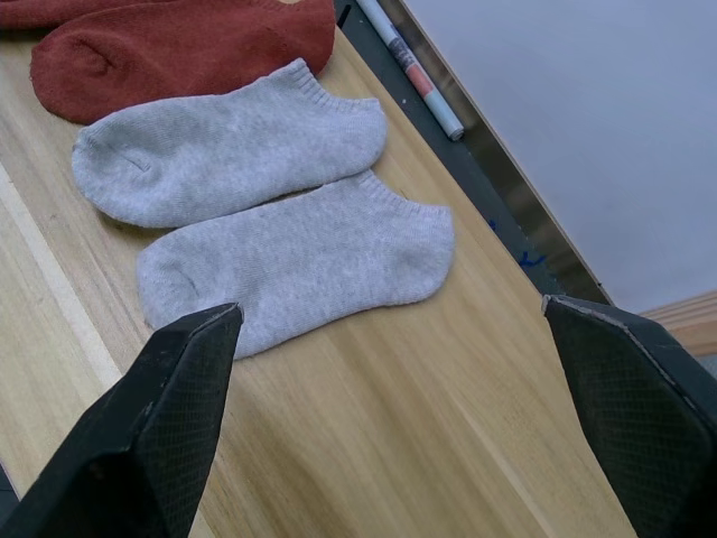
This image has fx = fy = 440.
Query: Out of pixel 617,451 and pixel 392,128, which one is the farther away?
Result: pixel 392,128
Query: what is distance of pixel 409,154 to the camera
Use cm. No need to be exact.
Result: 29 cm
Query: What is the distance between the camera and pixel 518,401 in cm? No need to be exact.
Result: 24 cm
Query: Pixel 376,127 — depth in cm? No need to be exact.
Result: 28 cm
